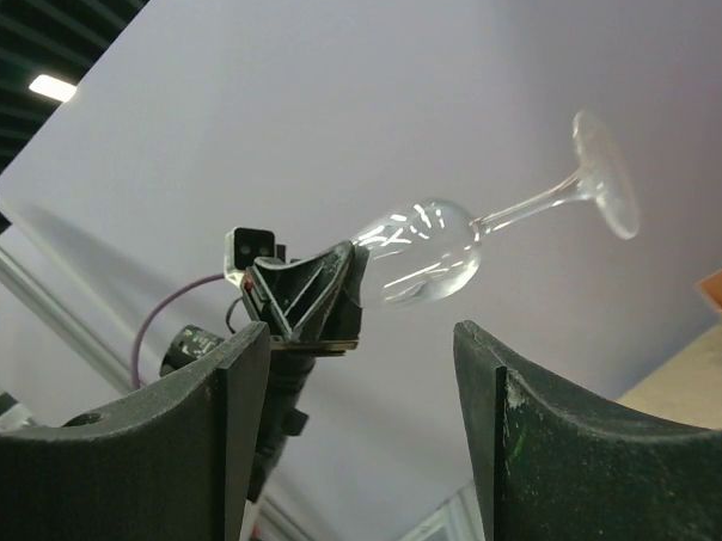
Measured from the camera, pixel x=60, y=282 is 766mm away.
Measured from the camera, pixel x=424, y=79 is 692mm away.
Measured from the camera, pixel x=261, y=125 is 715mm away.
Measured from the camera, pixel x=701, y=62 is 675mm away.
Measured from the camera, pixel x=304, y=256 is 749mm away.
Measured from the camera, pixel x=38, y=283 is 728mm away.
